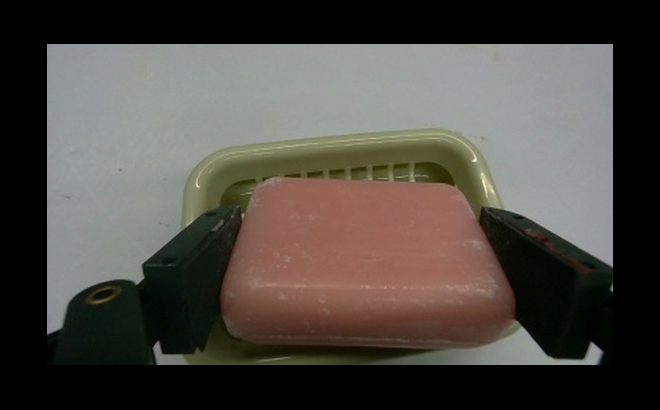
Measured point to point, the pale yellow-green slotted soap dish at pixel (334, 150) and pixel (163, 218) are 9 cm apart.
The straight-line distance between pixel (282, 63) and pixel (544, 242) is 17 cm.
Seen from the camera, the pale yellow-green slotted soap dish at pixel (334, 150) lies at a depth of 12 cm.
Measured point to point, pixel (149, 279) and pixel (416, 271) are 6 cm apart.
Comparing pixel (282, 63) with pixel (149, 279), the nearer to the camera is pixel (149, 279).
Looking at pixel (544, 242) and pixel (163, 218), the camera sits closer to pixel (544, 242).
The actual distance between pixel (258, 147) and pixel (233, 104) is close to 7 cm.
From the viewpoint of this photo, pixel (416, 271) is 7 cm away.
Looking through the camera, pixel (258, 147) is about 12 cm away.
